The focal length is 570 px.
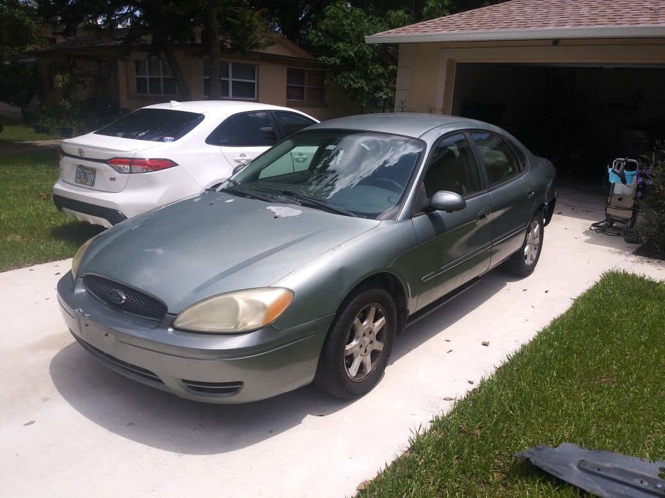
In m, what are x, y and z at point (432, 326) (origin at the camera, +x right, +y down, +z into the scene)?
(0.82, 0.63, 4.68)

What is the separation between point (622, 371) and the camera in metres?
3.88

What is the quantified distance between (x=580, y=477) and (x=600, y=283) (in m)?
3.41

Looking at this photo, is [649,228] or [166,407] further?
[649,228]

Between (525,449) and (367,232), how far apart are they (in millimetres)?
1489

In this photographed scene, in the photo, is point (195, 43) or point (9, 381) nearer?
point (9, 381)

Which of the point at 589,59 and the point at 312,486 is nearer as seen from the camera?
the point at 312,486

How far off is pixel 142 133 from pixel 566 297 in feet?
15.3

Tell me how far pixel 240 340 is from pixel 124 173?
11.3ft

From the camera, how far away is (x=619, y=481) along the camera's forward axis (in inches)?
103

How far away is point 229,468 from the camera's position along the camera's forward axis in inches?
114

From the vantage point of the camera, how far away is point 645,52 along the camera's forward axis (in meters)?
8.84

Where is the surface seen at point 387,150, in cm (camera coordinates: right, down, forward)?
(40, -73, 425)

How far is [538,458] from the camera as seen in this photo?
2820 mm

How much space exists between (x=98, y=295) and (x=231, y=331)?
979mm

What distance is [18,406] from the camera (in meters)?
3.38

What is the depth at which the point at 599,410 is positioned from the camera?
3416mm

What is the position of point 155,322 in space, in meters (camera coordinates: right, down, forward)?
(-0.92, 0.39, 3.00)

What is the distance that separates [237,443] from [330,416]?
0.57 meters

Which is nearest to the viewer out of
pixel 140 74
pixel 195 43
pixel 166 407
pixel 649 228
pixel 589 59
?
pixel 166 407

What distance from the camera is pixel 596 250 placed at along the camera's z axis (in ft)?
23.1

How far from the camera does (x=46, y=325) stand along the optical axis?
4.46m

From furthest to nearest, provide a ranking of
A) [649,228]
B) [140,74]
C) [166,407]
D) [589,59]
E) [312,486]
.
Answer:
[140,74], [589,59], [649,228], [166,407], [312,486]
